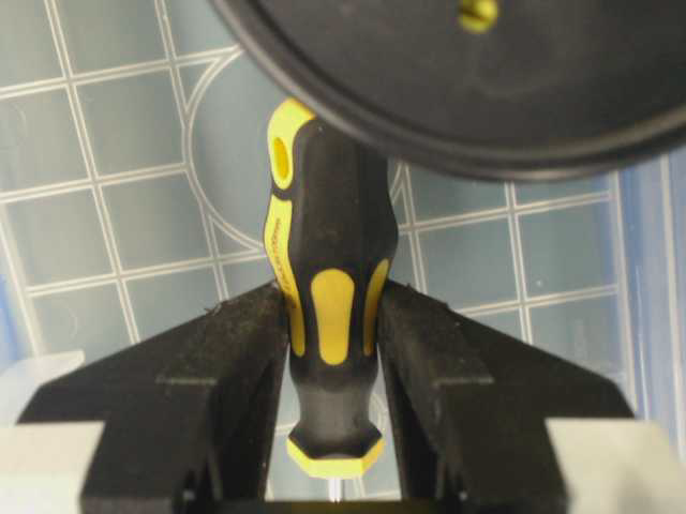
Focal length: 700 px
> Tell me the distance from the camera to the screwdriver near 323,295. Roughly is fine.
0.13 m.
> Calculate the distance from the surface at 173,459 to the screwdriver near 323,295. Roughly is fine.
0.06 m.
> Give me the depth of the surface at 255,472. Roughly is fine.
0.12 m.
